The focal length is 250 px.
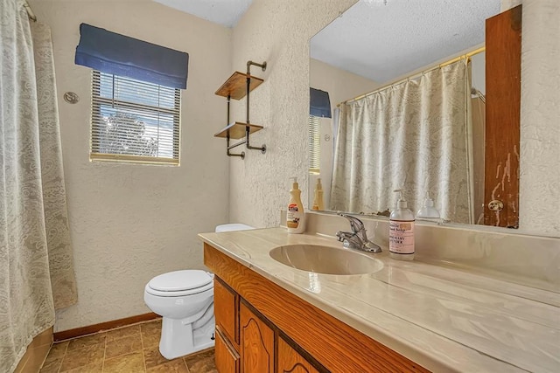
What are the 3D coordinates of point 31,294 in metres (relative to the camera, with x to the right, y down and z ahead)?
(-1.38, 0.60, 1.38)

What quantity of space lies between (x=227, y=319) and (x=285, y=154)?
932mm

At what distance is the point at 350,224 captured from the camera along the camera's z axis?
0.99 metres

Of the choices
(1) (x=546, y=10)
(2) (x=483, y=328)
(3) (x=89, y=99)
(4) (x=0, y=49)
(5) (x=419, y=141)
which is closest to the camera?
(2) (x=483, y=328)

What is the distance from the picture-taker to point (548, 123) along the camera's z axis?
1.99 feet

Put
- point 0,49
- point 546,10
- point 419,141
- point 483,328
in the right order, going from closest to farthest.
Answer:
point 483,328
point 546,10
point 419,141
point 0,49

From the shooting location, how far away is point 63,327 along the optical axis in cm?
167

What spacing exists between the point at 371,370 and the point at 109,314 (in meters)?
2.04

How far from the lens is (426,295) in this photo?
520 mm

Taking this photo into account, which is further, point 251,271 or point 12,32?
point 12,32

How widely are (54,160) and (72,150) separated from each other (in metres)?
0.15

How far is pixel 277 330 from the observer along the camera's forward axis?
711 millimetres

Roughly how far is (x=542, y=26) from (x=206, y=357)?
2.06 metres

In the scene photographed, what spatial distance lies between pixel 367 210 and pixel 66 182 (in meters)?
1.91

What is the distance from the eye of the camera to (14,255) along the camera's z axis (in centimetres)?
118

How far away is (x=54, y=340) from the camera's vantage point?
163cm

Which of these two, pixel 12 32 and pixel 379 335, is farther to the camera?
pixel 12 32

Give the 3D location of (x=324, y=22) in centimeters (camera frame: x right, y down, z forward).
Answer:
(22, -83, 125)

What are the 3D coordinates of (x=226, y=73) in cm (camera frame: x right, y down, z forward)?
(-49, -102, 225)

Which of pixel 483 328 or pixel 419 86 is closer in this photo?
pixel 483 328

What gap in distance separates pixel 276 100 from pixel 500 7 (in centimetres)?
113

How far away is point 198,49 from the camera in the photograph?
211 centimetres

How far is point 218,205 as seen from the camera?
2221 mm
